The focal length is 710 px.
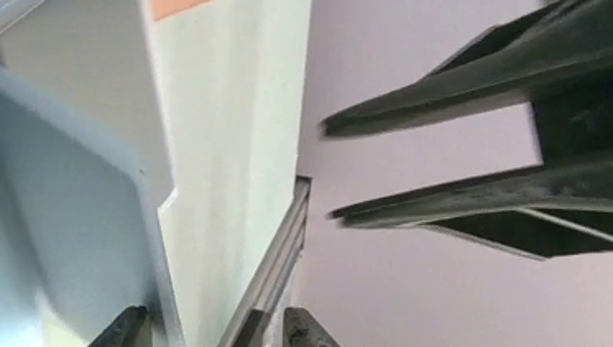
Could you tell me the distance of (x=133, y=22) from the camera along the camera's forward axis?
0.180 metres

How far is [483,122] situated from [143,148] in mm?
524

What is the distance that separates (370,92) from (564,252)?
491 mm

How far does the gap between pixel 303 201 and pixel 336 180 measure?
0.041m

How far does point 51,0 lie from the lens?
0.507 ft

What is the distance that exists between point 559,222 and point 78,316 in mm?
130

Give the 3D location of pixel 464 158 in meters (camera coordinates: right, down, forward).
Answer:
(0.147, -0.012, 0.699)

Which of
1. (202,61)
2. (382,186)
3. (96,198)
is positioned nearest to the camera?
(96,198)

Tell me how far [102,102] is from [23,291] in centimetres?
5.3

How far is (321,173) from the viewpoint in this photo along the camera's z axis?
2.407 ft

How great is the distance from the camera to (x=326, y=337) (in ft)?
0.397

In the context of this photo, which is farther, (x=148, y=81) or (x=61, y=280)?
(x=148, y=81)

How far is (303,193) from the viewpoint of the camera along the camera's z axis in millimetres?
716

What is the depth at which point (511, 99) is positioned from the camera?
0.170 m

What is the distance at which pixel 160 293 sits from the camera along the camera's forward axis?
0.422ft

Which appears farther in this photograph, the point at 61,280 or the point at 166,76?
the point at 166,76

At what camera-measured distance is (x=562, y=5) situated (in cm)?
19.8

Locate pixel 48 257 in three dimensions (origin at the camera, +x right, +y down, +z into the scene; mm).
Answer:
(-62, 20, 162)

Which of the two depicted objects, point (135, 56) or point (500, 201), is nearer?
point (500, 201)

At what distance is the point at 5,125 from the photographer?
0.136 metres

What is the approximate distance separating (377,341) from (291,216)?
227 millimetres

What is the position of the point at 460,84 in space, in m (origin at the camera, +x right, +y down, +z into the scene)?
(0.033, -0.019, 0.161)

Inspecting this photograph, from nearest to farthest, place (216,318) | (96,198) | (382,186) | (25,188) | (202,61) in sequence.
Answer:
(96,198) < (25,188) < (202,61) < (216,318) < (382,186)
